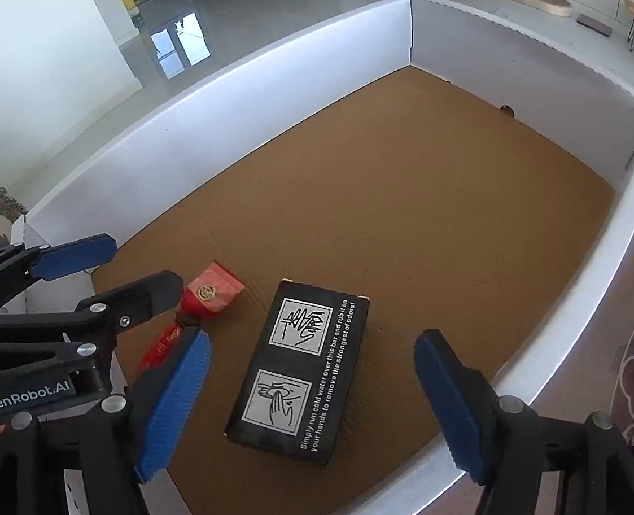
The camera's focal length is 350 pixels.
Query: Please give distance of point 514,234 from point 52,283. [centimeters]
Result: 36
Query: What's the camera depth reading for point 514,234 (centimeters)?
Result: 23
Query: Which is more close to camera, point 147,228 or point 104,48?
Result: point 147,228
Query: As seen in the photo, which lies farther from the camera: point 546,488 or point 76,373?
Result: point 546,488
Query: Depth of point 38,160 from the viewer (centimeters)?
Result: 139
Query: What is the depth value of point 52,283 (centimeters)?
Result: 22
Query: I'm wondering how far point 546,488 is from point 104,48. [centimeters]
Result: 207
